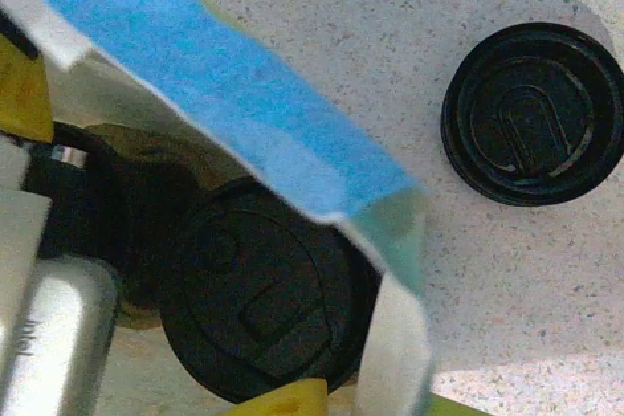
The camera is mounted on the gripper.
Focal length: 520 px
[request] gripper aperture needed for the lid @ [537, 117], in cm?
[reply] 8.8 cm
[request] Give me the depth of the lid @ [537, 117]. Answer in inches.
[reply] 10.6 in
